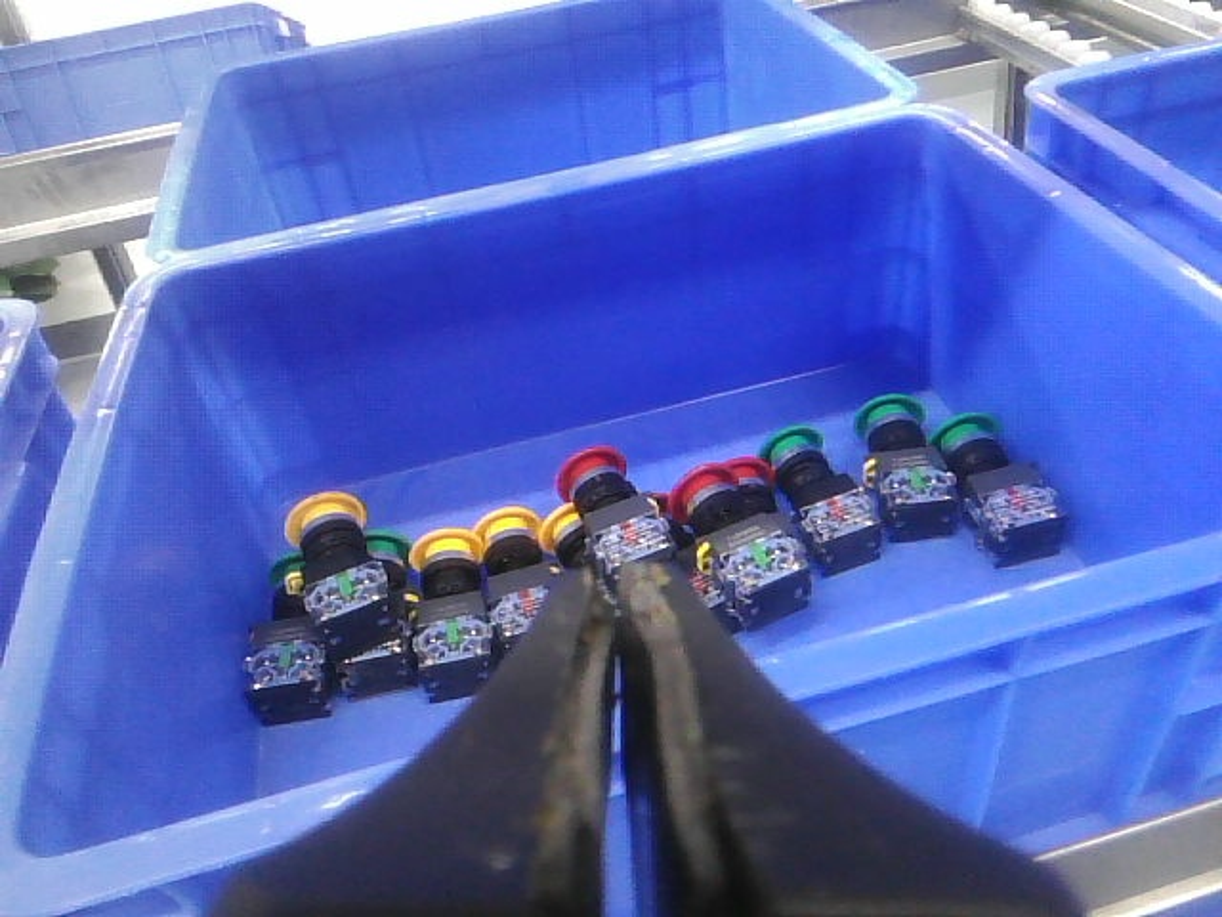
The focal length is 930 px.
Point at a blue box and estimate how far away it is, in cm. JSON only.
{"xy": [83, 86], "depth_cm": 132.8}
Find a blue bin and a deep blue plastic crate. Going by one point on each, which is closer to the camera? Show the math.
Blue bin: at (354, 128), depth ~ 75.2 cm
Deep blue plastic crate: at (35, 421), depth ~ 42.4 cm
Comparison: 42.4 < 75.2
Answer: deep blue plastic crate
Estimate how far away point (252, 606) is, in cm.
46.6
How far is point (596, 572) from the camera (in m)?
0.44
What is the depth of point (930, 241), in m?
0.52
